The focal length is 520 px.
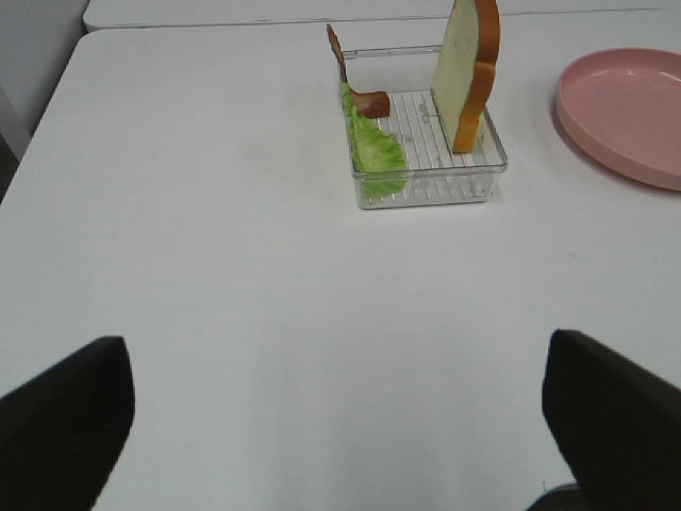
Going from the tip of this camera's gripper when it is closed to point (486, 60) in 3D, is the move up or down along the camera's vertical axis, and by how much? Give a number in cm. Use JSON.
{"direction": "up", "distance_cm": 17.7}

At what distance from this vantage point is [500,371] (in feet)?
1.24

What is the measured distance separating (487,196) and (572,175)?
0.308 feet

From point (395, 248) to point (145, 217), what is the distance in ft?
0.74

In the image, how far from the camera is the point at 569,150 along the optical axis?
0.53m

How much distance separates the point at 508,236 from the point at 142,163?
0.35m

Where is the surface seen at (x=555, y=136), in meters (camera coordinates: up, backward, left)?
(0.098, -0.543, -0.223)

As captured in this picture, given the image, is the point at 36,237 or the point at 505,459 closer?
the point at 505,459

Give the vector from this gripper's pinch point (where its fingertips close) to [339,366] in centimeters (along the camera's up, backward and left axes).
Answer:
(-6.5, -25.9, -0.1)

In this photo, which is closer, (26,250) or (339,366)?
(339,366)

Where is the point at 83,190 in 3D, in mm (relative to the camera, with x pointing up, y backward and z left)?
(40, -496, 239)

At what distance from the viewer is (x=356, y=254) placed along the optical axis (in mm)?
447

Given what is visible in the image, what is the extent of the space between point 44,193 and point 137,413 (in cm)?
25.0

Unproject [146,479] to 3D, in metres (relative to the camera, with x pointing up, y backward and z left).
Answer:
(-0.155, -0.332, 0.120)

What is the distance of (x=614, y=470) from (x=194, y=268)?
381mm

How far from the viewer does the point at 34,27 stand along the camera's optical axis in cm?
59.5

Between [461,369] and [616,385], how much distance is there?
0.965ft

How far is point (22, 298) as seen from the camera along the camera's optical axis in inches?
16.49

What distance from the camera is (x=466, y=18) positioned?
18.32 inches

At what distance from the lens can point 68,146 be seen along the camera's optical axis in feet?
1.76

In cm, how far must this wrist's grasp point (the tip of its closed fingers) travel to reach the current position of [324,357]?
27.1

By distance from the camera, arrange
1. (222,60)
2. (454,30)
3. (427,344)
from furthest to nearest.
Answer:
(222,60) → (454,30) → (427,344)

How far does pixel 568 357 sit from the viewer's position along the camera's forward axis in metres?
0.11

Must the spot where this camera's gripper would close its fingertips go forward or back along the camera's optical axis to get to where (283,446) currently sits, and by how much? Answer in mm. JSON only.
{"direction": "forward", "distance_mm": 223}

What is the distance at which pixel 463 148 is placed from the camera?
51.7 cm

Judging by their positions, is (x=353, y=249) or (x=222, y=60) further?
(x=222, y=60)

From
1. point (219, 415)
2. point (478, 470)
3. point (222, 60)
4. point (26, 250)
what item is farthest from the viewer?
point (222, 60)
